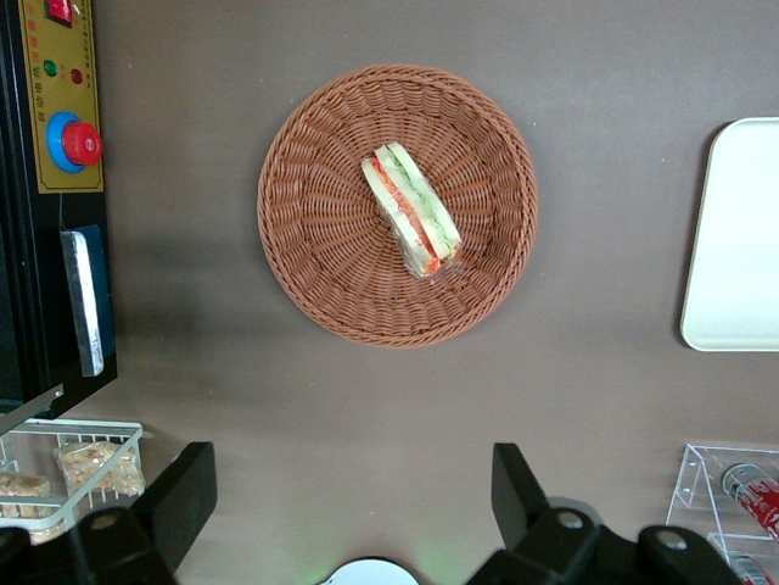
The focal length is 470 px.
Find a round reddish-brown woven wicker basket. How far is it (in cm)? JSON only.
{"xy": [313, 262], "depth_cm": 55.2}
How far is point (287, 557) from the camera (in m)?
0.694
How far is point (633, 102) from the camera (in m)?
0.505
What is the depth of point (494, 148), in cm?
48.8
